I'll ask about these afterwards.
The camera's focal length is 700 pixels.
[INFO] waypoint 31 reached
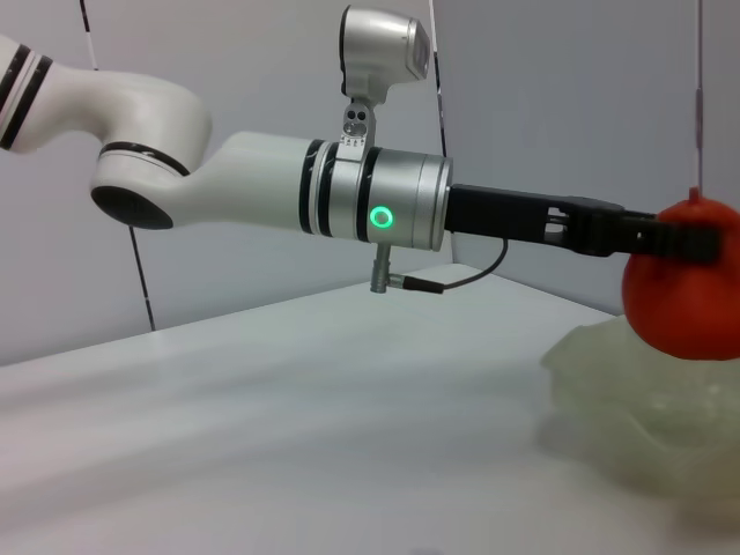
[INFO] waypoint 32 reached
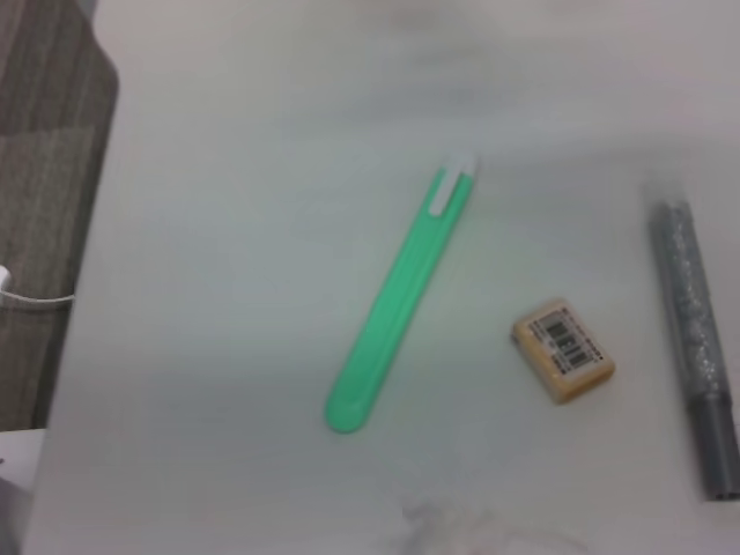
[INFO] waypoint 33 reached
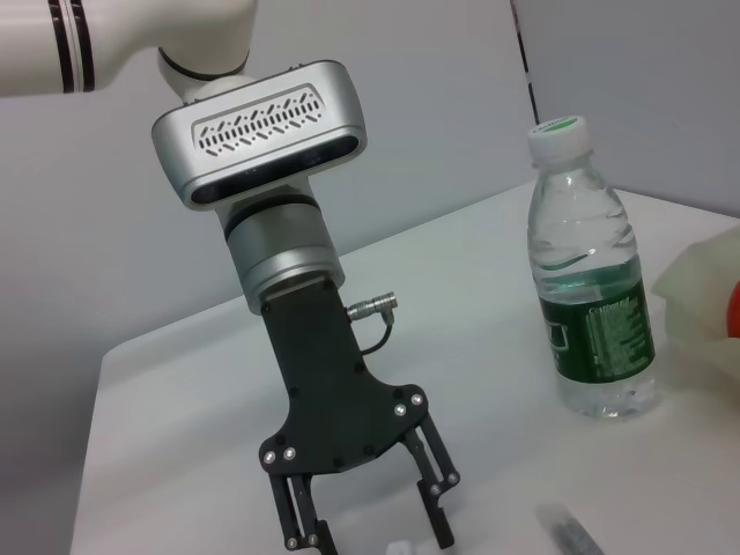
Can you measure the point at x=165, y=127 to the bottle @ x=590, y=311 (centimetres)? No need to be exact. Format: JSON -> {"result_cm": 24}
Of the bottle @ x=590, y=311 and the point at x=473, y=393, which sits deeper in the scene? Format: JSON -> {"result": "point at x=473, y=393"}
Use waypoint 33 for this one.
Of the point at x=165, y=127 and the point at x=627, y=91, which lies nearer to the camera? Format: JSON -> {"result": "point at x=165, y=127"}
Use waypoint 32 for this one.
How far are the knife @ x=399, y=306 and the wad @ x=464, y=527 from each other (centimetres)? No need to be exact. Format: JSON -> {"result_cm": 8}
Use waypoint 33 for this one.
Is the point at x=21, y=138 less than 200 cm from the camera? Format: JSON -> {"result": true}
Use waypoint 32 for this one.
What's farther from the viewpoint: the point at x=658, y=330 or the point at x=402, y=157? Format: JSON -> {"result": "point at x=402, y=157"}
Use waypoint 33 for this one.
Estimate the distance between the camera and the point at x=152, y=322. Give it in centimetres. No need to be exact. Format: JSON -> {"result_cm": 84}
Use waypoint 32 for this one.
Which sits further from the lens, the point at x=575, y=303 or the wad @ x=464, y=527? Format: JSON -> {"result": "point at x=575, y=303"}
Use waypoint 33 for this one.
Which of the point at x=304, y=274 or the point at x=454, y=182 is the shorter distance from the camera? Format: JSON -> {"result": "point at x=304, y=274"}
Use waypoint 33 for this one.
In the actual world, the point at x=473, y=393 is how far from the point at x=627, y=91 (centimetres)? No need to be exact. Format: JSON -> {"result_cm": 39}
